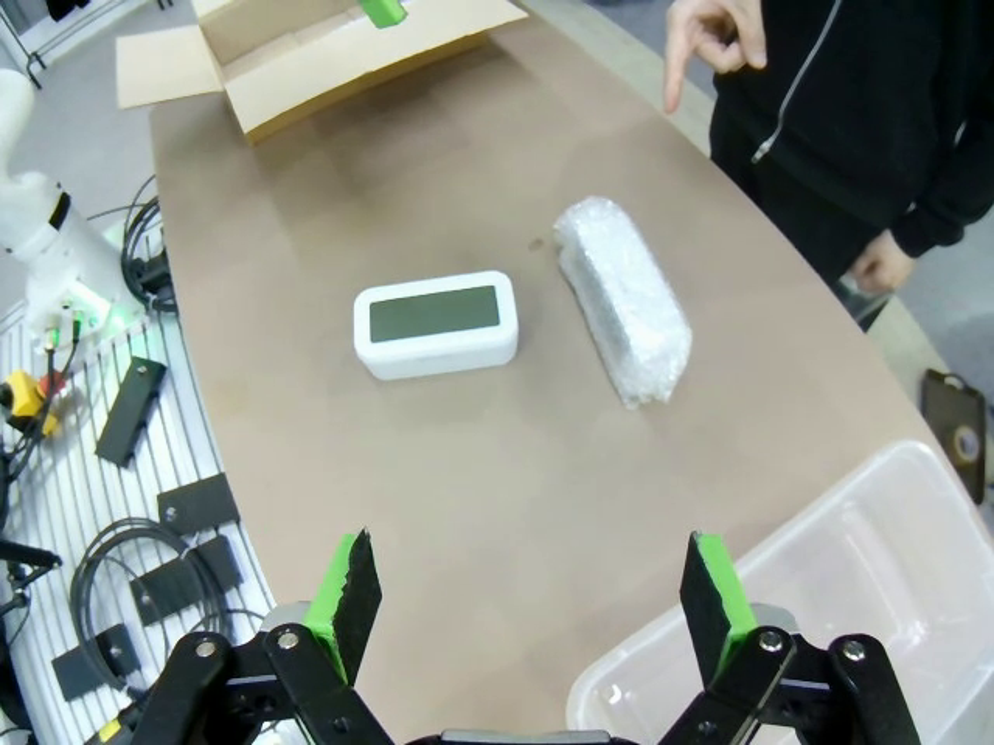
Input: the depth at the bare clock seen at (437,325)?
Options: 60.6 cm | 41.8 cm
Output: 41.8 cm
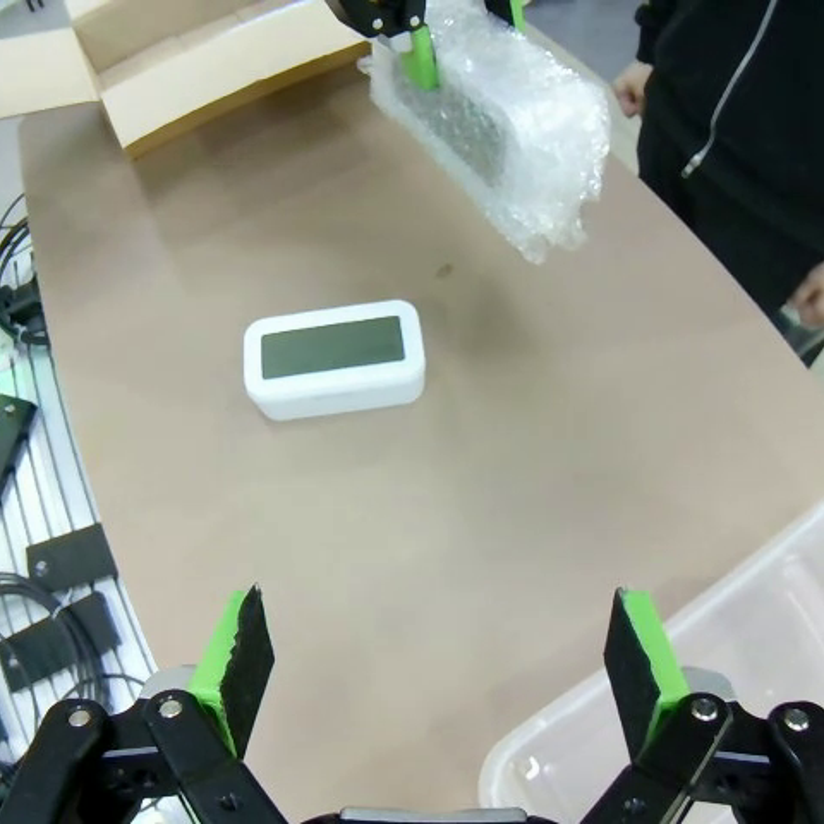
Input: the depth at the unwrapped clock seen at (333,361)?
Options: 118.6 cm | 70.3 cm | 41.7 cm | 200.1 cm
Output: 41.7 cm
